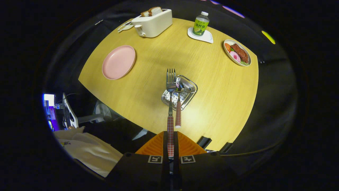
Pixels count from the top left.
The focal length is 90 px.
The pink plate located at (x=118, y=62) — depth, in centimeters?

I'd say 34.3 centimeters.

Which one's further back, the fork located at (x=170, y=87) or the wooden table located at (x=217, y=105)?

The wooden table is deeper.

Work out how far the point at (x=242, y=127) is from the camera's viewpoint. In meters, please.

The point at (x=242, y=127) sits about 0.326 meters away.

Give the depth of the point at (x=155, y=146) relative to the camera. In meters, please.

It's 0.090 meters away.

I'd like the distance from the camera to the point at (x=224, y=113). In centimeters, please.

Its depth is about 32.9 centimeters.

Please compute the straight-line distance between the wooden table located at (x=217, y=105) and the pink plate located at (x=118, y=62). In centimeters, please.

They're about 52.2 centimeters apart.

